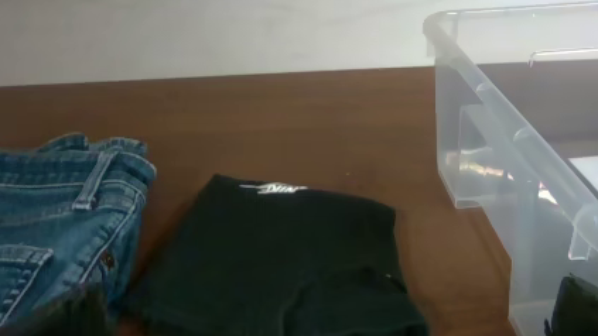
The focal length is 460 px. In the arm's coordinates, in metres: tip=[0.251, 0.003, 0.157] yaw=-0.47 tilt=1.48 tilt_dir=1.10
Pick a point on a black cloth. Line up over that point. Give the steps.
Black cloth: at (284, 283)
Spot straight below the gripper: below the picture
Gap right in the picture ≈ -0.035 m
Gap up in the picture ≈ 0.128 m
Picture right, in the arm's axes = (cos(yaw), sin(yaw)) = (cos(-0.47), sin(-0.47)) = (0.892, -0.453)
Picture up, in the arm's axes = (-sin(yaw), cos(yaw)) = (0.453, 0.892)
Move = gap right * picture right + gap up * picture up = -0.035 * (0.892, -0.453) + 0.128 * (0.453, 0.892) = (0.027, 0.130) m
Goal = tip + move = (0.251, 0.003) + (0.027, 0.130) = (0.278, 0.133) m
Distance to move = sqrt(0.027^2 + 0.130^2) = 0.133 m
Lined up before the move (within 0.02 m)? 0.133 >= 0.02, so no
